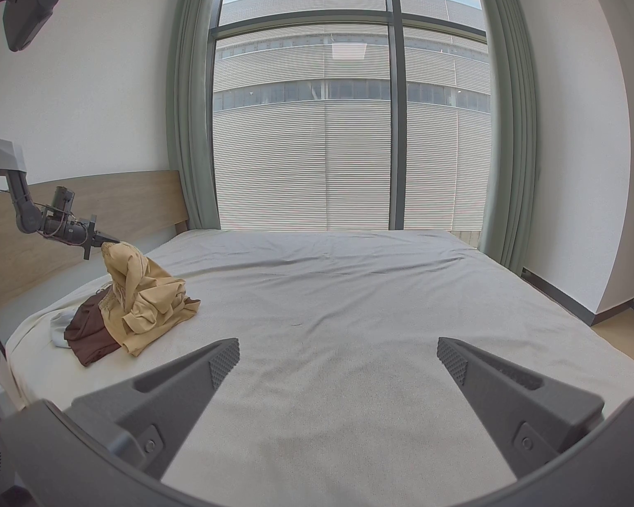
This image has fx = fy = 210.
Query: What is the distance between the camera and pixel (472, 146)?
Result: approx. 118.8 centimetres
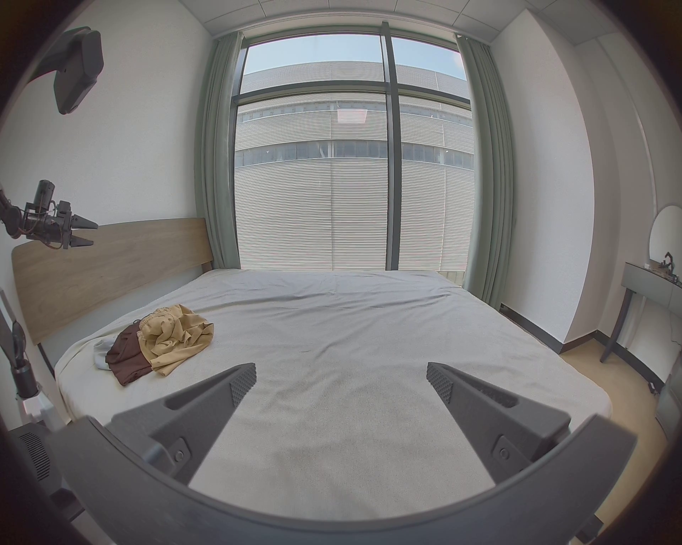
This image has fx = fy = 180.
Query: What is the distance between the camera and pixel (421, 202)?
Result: approx. 138.1 centimetres
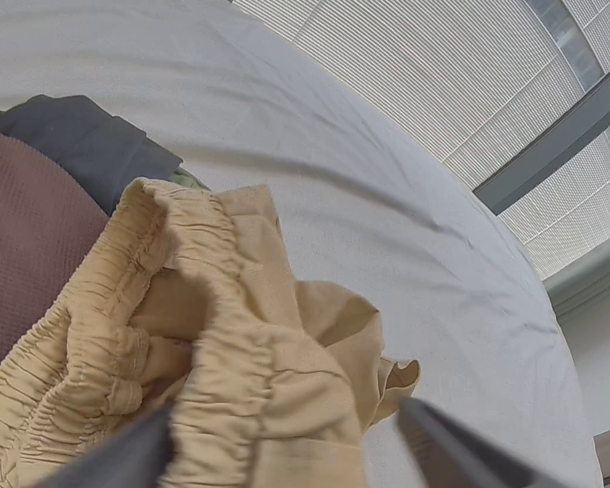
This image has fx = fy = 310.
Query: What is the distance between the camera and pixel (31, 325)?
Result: approx. 10.6 centimetres
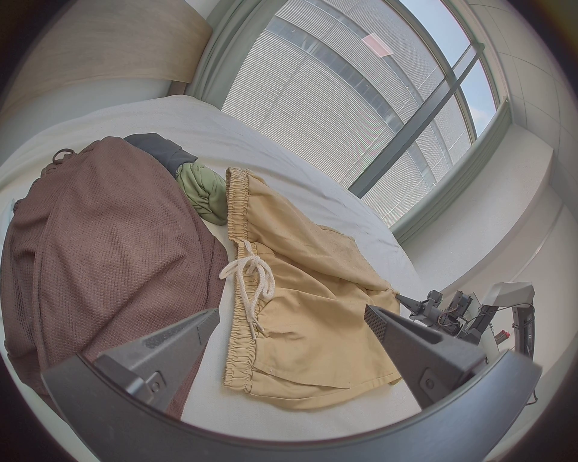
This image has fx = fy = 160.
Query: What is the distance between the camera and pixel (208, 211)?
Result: approx. 23.5 centimetres
